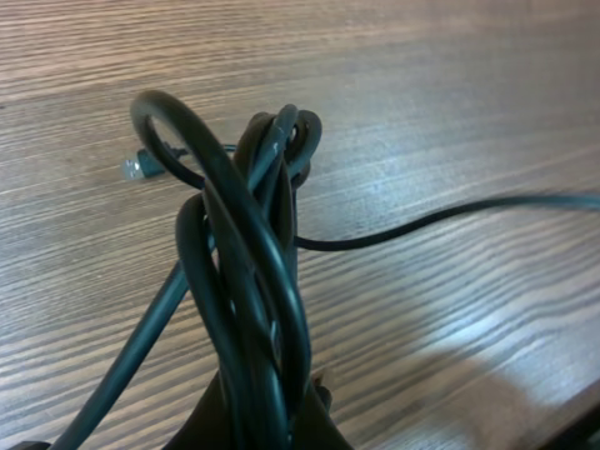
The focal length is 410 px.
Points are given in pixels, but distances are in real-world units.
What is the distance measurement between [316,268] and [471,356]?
0.15m

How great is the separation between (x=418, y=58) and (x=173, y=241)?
8.92 inches

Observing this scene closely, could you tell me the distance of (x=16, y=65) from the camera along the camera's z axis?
198 mm

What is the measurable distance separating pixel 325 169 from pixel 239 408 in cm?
22.3

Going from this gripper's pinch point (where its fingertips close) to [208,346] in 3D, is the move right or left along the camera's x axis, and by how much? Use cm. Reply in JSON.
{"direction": "left", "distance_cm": 4.6}

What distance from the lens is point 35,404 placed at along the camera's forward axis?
197mm

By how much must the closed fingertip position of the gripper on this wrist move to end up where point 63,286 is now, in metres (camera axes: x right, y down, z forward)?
(-0.116, -0.001, 0.109)

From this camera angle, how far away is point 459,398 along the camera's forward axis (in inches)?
12.59

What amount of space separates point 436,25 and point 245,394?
0.34m

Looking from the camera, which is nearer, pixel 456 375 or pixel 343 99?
pixel 343 99

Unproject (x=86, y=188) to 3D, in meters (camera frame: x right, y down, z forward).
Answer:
(-0.116, -0.020, 0.211)

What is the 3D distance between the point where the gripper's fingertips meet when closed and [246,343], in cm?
3.1

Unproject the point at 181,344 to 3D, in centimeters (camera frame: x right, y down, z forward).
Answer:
(-6.9, 6.9, 23.0)

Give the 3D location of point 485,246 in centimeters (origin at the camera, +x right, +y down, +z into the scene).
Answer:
(14.7, 1.8, 33.6)

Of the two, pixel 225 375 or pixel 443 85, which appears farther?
pixel 443 85

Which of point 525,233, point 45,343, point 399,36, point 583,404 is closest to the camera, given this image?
point 45,343

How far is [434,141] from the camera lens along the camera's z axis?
0.32m

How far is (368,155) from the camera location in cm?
29.0

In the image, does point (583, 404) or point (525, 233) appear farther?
point (583, 404)

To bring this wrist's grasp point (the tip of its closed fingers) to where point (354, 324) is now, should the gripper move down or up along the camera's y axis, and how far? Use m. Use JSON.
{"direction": "down", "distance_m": 0.034}

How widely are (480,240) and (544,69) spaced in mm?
170

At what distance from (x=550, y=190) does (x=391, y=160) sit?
17.0 centimetres

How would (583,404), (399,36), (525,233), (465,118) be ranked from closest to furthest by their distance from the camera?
(399,36)
(465,118)
(525,233)
(583,404)

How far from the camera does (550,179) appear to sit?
373mm

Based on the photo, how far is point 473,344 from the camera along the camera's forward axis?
1.075 ft

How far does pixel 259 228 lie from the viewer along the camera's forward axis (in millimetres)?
69

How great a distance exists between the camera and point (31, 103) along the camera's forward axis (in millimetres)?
200
